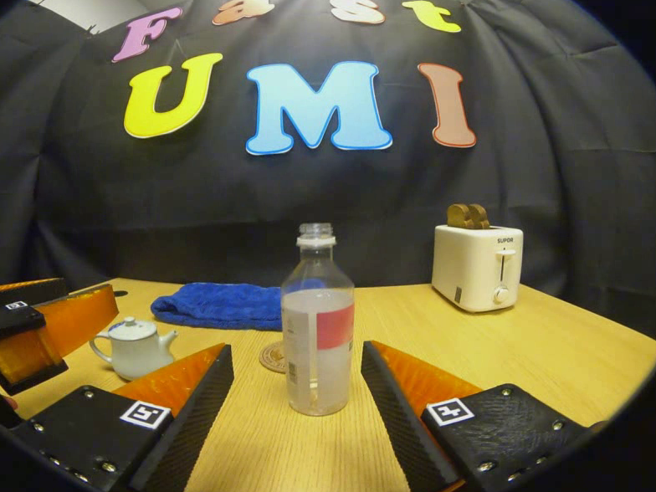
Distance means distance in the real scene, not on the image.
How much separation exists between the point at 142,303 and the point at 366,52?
886 mm

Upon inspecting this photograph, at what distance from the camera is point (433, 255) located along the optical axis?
612 millimetres

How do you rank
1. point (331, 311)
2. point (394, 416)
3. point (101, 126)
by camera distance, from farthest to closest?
point (101, 126) → point (331, 311) → point (394, 416)

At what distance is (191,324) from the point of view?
0.386m

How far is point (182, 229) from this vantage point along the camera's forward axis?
0.583m

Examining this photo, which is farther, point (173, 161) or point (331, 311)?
point (173, 161)

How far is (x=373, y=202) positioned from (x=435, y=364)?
41.0 centimetres

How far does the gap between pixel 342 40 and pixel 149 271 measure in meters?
0.904

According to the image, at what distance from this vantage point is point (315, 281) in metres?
0.190

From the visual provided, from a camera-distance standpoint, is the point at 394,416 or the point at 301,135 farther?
the point at 301,135

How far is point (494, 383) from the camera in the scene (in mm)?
217

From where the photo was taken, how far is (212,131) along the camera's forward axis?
53.5cm

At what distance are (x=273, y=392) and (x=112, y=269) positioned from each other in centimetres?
71.0

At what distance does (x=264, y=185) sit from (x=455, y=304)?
492mm

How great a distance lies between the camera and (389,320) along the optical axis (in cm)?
43.0

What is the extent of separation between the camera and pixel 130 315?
390mm

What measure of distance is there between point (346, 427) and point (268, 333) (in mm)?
231

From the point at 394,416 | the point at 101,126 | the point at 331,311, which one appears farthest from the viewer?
the point at 101,126

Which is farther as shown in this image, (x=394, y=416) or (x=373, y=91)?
(x=373, y=91)

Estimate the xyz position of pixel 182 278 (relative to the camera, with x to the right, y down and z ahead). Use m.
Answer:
(-0.374, 0.100, 0.614)

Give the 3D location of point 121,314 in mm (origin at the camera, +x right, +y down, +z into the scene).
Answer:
(-392, 158, 385)

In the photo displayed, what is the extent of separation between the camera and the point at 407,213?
592mm

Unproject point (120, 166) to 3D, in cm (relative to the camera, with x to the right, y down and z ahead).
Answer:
(-57.0, -25.0, 54.2)
